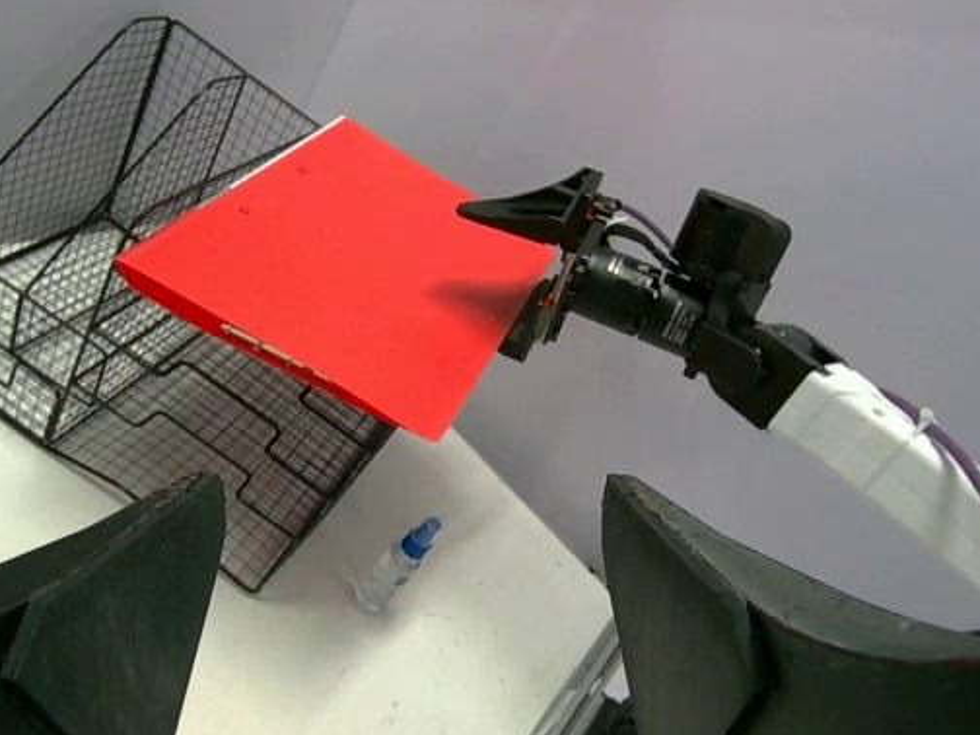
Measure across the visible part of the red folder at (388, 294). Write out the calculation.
Real size ≈ 24.4 cm
Edges: (225, 193), (491, 357)
Size in pixels = √((491 - 225)² + (357 - 193)²) = 312 px
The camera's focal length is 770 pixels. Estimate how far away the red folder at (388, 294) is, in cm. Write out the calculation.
Distance from the camera = focal length × real size / size in pixels = 770 × 24.4 / 312 = 60.2 cm
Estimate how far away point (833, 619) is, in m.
0.077
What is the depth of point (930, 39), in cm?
63.0
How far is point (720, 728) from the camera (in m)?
0.085
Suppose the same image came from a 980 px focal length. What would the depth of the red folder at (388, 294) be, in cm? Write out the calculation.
Distance from the camera = focal length × real size / size in pixels = 980 × 24.4 / 312 = 76.6 cm
